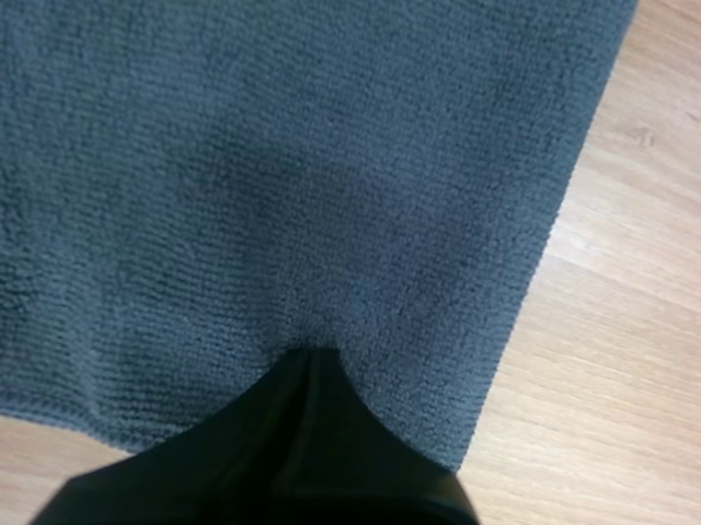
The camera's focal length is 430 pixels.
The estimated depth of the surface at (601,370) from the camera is 0.131m.
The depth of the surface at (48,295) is 0.109m.
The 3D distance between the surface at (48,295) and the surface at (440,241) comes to 0.104m.
